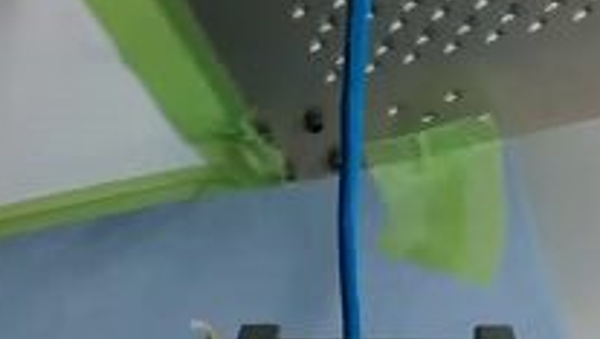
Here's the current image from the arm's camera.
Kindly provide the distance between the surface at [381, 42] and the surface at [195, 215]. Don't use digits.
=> Twenty-six centimetres
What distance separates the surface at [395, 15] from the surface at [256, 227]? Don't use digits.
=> Twenty-six centimetres
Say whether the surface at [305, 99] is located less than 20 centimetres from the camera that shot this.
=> No
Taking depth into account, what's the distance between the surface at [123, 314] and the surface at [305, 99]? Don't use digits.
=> Twenty-nine centimetres
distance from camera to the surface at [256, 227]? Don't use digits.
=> Sixty-three centimetres
